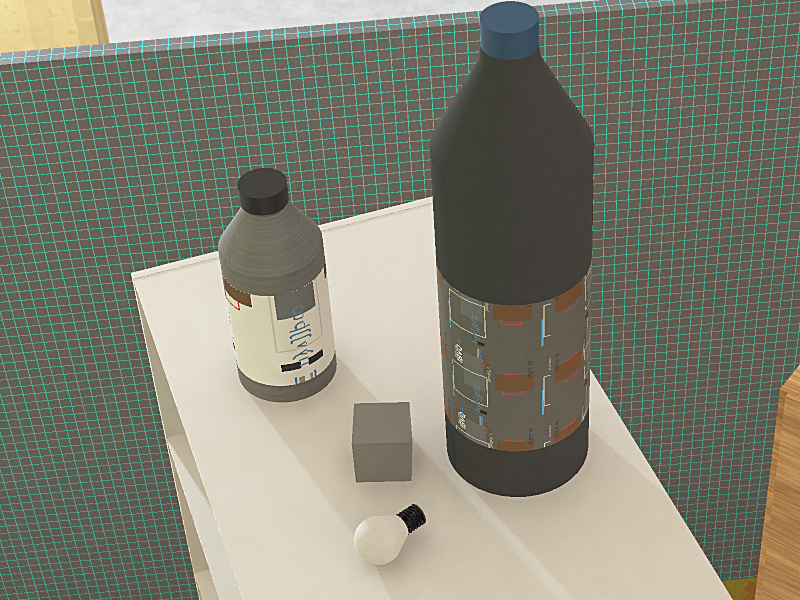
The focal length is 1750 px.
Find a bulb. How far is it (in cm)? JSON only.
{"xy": [386, 534], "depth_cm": 100.7}
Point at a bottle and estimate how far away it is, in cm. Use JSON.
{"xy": [514, 265], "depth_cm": 93.6}
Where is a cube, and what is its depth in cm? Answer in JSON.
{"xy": [382, 442], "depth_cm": 105.1}
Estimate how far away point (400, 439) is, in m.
1.05
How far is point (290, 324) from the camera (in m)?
1.09
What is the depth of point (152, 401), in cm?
188.6
